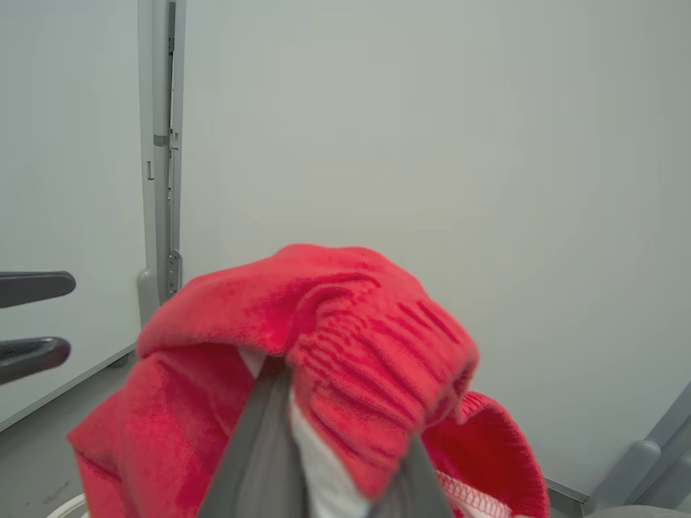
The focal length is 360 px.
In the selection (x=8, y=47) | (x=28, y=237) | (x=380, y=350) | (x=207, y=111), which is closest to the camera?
(x=380, y=350)

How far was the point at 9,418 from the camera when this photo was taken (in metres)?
0.506

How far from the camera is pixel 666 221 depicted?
49.1 cm

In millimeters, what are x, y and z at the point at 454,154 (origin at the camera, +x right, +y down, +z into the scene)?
(163, -157, 545)

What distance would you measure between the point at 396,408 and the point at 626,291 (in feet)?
2.012

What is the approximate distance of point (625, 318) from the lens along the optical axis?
1.784ft

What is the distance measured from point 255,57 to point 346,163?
0.776 feet

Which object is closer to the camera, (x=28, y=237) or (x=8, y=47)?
(x=8, y=47)

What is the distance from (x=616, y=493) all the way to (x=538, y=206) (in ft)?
1.666

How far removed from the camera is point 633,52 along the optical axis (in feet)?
1.417

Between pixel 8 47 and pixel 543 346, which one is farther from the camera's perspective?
pixel 543 346

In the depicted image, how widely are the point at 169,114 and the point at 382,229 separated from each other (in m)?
0.471

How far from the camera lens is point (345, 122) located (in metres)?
0.579

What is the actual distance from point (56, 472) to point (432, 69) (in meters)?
0.871

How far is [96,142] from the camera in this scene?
509 mm

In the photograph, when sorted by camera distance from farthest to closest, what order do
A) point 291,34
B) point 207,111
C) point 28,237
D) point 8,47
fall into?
1. point 207,111
2. point 291,34
3. point 28,237
4. point 8,47

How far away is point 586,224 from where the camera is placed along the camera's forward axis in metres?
0.524

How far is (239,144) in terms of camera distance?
26.02 inches

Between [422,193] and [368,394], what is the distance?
550 millimetres

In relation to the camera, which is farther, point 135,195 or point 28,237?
point 135,195

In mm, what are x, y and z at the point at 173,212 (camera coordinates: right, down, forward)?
(-385, -104, 761)

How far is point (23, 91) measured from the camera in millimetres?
397

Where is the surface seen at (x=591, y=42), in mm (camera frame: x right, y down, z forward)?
(296, -262, 440)
